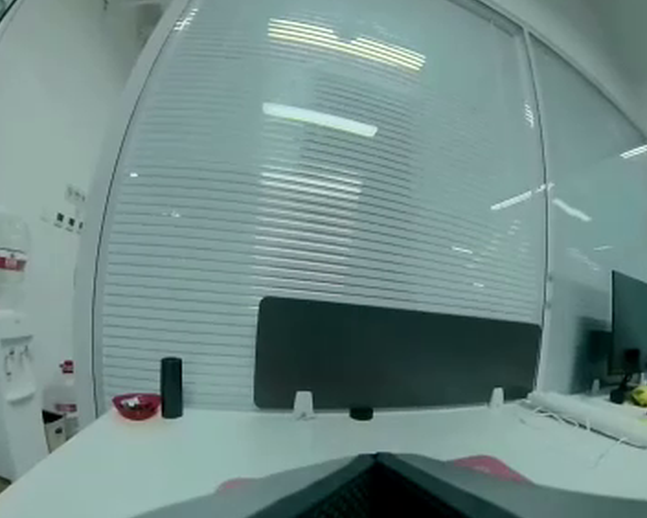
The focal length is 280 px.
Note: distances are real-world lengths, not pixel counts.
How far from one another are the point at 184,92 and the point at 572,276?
1.301m

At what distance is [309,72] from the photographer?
69.8 centimetres

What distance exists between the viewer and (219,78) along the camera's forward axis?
25.85 inches

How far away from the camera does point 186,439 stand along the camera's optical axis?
0.387m

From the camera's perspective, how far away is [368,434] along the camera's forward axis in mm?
455

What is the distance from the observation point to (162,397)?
0.464 metres

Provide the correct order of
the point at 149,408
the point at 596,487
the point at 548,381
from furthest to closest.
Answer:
the point at 548,381
the point at 149,408
the point at 596,487

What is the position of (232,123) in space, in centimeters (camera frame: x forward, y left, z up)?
(64.2, 21.4, 31.9)

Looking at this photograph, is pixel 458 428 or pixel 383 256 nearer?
pixel 458 428

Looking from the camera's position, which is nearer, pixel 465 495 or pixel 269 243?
pixel 465 495

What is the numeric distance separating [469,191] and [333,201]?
0.391 m

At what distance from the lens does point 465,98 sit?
0.781 metres

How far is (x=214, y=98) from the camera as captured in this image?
646 millimetres

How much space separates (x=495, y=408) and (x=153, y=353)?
0.851 metres

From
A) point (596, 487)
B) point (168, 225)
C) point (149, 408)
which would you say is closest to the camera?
point (596, 487)

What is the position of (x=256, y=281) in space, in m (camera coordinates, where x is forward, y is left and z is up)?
(0.594, 0.143, -0.046)

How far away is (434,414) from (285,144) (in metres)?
0.731

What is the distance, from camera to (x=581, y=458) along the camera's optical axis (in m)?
0.287

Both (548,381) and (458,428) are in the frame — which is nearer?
(458,428)

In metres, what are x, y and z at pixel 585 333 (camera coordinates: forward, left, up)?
(0.750, -0.985, -0.236)

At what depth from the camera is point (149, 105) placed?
61.8cm

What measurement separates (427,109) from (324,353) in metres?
0.719

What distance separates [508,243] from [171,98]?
0.972 meters
